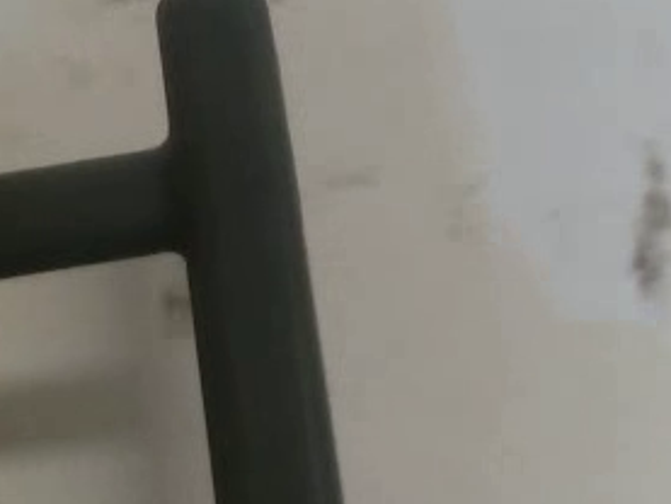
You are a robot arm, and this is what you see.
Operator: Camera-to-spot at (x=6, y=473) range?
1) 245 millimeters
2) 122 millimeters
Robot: 1)
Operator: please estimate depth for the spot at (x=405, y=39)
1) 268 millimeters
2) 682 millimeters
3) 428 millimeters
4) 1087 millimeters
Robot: 1)
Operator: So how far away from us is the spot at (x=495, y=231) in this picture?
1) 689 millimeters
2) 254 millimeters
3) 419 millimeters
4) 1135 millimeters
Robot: 2)
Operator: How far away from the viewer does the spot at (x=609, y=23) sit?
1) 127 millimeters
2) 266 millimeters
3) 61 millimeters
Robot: 2)
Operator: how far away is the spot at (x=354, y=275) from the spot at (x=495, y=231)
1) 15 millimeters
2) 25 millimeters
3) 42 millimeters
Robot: 2)
